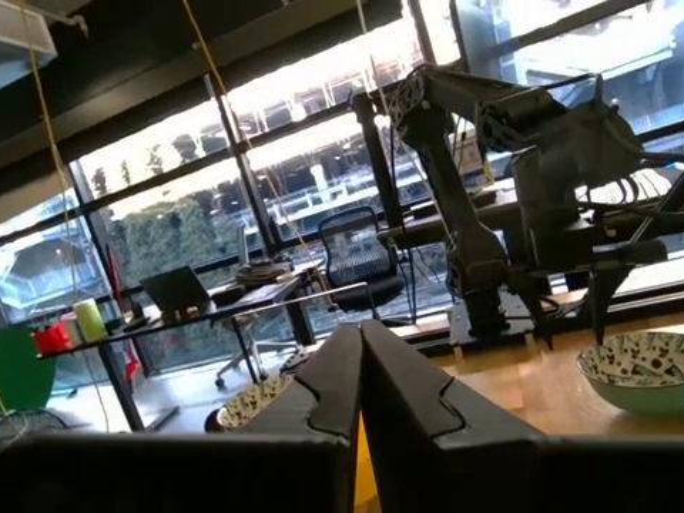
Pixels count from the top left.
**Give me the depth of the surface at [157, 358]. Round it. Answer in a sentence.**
That's 3.7 m.

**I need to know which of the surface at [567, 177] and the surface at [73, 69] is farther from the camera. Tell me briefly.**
The surface at [73, 69], by depth.

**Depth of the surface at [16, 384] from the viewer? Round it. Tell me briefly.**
Roughly 3.1 m from the viewpoint.

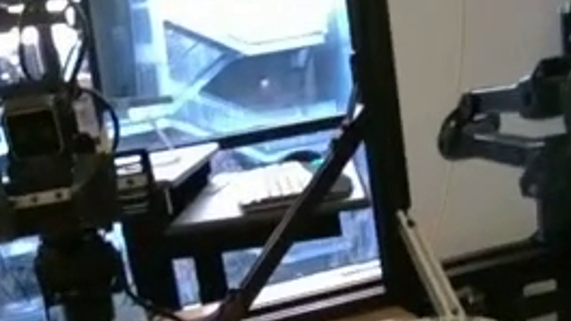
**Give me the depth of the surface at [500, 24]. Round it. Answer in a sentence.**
That's 2.8 m.

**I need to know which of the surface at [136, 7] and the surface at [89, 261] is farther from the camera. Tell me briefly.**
The surface at [136, 7], by depth.

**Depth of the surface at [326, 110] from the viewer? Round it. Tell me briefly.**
Roughly 3.4 m from the viewpoint.

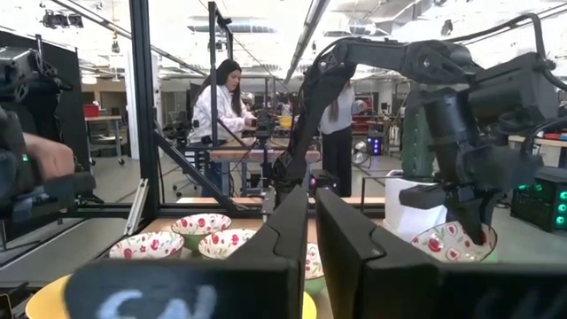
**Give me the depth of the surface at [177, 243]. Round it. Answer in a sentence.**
That's 0.5 m.

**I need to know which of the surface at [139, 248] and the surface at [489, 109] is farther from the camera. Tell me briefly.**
The surface at [139, 248], by depth.

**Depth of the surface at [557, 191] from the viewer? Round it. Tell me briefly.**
Roughly 2.3 m from the viewpoint.

